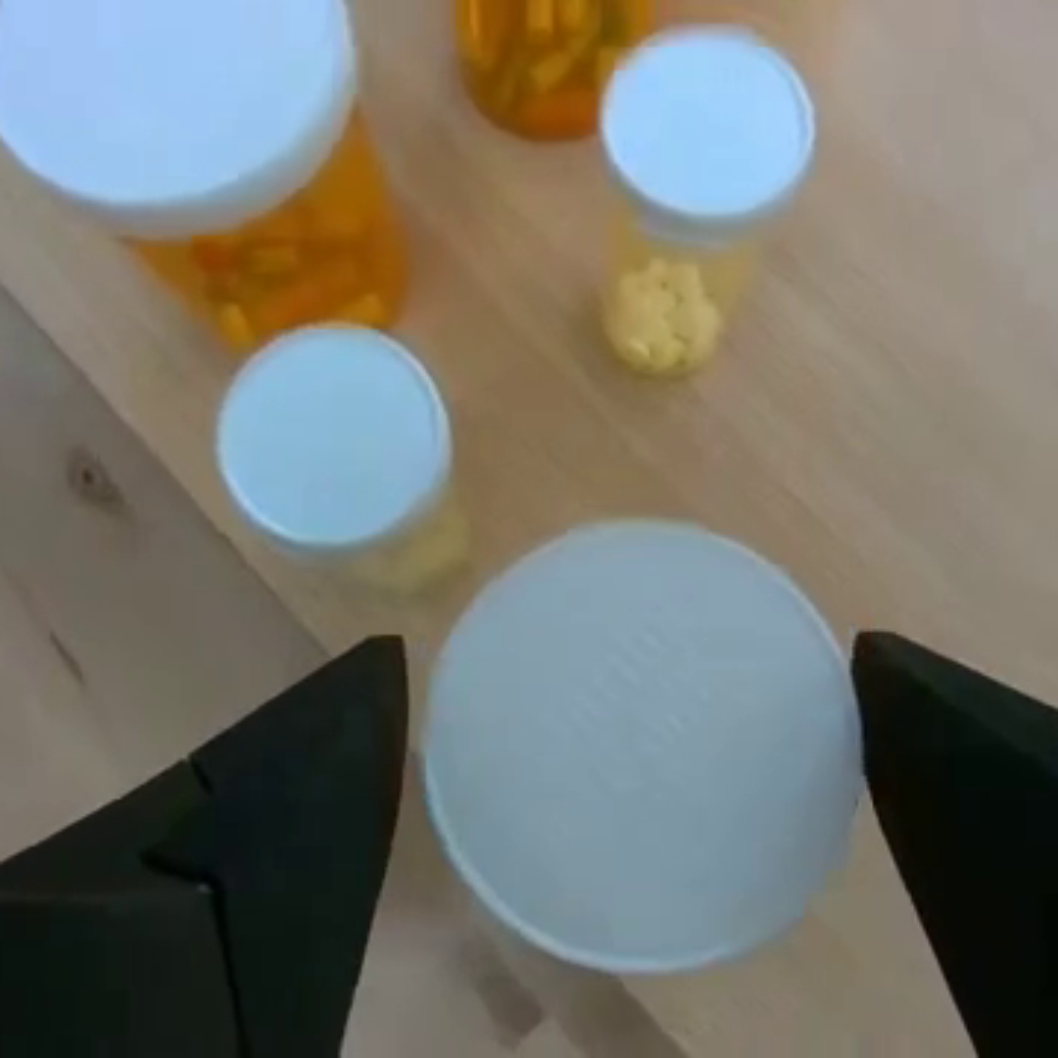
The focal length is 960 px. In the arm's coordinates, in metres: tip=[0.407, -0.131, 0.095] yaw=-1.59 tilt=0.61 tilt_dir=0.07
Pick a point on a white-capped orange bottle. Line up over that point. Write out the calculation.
White-capped orange bottle: pixel (639, 745)
Where the gripper would land: (655, 683)
Error right in the picture ≈ -0.003 m
Error up in the picture ≈ -0.007 m
Picture right, in the arm's axes = (cos(yaw), sin(yaw)) = (cos(-1.59), sin(-1.59)) = (-0.019, -1.000)
Picture up, in the arm's axes = (-sin(yaw), cos(yaw)) = (1.000, -0.019)
Move = error right · picture right + error up · picture up = -0.003 · (-0.019, -1.000) + (-0.007) · (1.000, -0.019) = (-0.007, 0.003) m
Goal = tip + move = (0.407, -0.131) + (-0.007, 0.003) = (0.400, -0.128) m
Distance to move = √((-0.007)² + 0.003²) = 0.008 m
Lined up already (within 0.02 m)? 0.008 < 0.02, so yes
